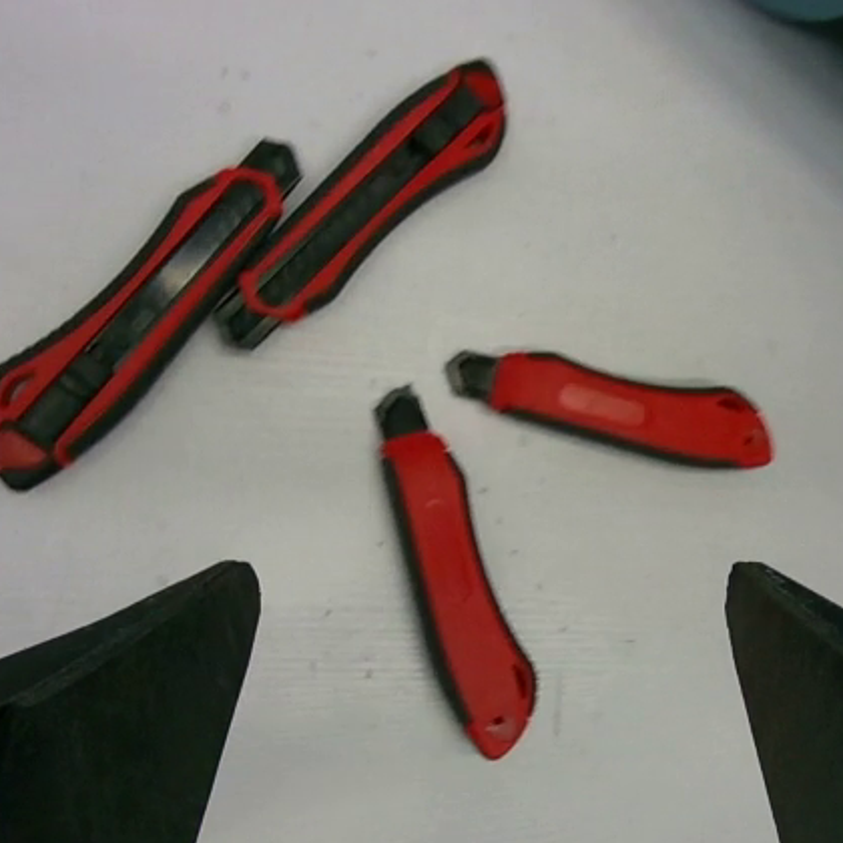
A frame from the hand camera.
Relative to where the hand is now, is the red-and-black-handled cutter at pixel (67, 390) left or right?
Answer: Left
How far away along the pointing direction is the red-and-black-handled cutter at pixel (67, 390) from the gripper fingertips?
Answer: 11.5 cm
